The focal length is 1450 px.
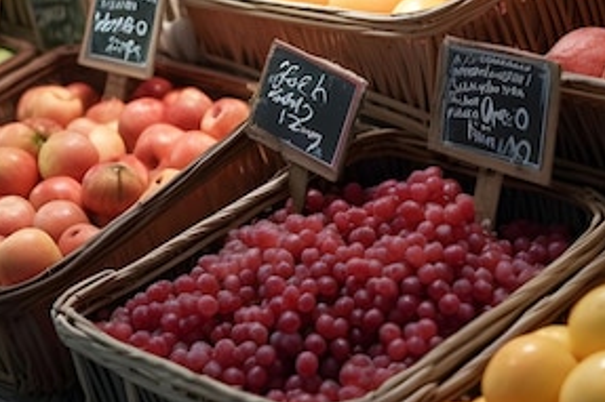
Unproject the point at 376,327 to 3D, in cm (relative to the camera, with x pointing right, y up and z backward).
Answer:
(8, -13, -152)

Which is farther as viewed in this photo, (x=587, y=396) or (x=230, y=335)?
(x=230, y=335)

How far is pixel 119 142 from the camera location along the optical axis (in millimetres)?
2129

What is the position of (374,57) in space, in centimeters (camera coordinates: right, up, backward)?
(9, 19, -192)

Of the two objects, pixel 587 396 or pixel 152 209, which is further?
pixel 152 209

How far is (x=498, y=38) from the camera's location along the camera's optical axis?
6.16 ft

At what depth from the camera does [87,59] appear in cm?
228

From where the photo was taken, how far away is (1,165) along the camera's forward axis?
2.04 m

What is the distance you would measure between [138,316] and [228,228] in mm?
229

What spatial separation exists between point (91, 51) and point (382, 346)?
0.96 metres

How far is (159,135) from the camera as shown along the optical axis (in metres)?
2.07

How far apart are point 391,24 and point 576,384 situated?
668mm

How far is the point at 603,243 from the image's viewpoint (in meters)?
1.61

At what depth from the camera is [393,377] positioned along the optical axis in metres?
1.41

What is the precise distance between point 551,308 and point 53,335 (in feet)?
2.10

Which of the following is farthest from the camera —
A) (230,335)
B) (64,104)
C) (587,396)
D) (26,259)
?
(64,104)

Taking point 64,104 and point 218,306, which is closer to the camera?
point 218,306

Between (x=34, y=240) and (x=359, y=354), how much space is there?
1.76ft

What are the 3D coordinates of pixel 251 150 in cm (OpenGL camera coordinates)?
(-7, 7, -200)

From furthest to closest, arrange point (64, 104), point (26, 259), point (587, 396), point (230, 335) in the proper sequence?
point (64, 104)
point (26, 259)
point (230, 335)
point (587, 396)

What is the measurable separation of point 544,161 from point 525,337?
30 centimetres

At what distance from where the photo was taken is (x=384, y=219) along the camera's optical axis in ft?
5.54

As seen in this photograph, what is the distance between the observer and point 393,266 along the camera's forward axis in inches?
60.8
